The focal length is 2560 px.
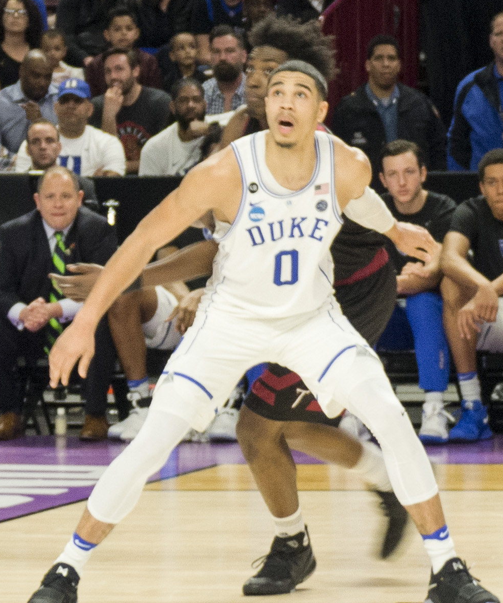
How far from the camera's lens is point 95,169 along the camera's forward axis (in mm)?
17911

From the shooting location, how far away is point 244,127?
32.7 ft

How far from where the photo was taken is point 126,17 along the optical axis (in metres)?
20.4

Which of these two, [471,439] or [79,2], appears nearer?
[471,439]

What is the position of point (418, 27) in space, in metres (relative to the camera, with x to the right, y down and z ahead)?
(1.43, -2.35, 21.94)

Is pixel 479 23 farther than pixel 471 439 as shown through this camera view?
Yes

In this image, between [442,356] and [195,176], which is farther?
[442,356]

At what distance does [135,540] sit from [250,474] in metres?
3.39

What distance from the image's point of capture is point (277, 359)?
24.0 feet

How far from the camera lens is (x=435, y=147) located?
60.1 ft

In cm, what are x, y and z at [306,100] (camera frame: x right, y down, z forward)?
(16, -57, 728)

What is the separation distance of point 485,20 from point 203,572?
14181mm

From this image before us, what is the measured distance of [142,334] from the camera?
1488 cm

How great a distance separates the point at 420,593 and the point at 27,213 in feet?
29.4

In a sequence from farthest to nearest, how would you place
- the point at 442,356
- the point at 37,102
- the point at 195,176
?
the point at 37,102 → the point at 442,356 → the point at 195,176

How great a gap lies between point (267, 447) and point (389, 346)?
7462mm

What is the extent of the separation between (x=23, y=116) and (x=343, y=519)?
9.48 m

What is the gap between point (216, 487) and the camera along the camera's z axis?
1171 centimetres

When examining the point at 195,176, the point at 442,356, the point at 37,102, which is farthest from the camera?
the point at 37,102

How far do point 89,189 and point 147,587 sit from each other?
28.3ft

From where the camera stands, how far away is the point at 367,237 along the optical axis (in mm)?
9039

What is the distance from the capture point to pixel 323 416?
815 centimetres

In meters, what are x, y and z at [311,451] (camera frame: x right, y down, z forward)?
(0.20, 0.49, 8.38)
